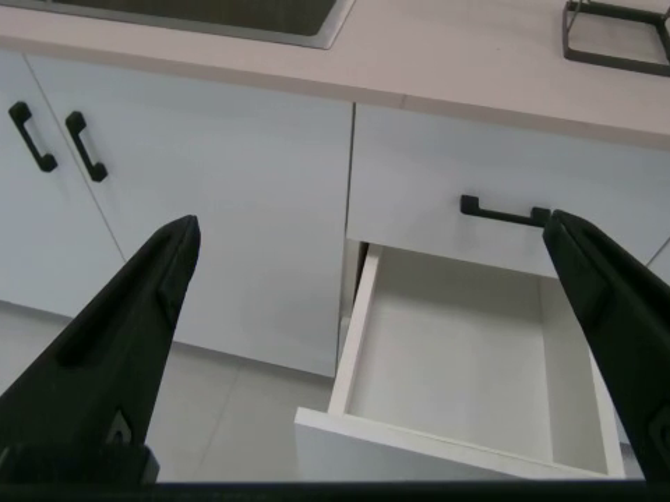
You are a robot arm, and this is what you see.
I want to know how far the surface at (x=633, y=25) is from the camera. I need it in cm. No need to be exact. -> 57 centimetres
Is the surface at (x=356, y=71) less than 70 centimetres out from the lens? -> Yep
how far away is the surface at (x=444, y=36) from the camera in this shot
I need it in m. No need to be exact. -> 0.54 metres
